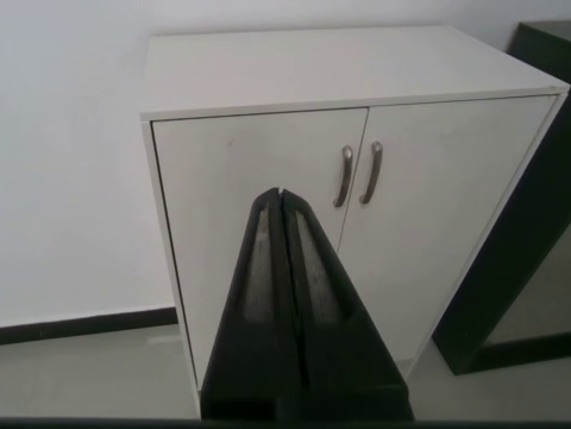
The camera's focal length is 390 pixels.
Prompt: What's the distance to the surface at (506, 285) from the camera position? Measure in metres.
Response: Around 0.786 m.

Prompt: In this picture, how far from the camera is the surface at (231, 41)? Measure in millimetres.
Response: Maybe 546 mm.

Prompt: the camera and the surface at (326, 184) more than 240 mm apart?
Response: yes

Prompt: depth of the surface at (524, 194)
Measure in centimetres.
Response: Roughly 72.5 cm.

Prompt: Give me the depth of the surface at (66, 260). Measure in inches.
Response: It's 30.9 in away.

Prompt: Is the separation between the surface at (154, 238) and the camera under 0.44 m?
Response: no

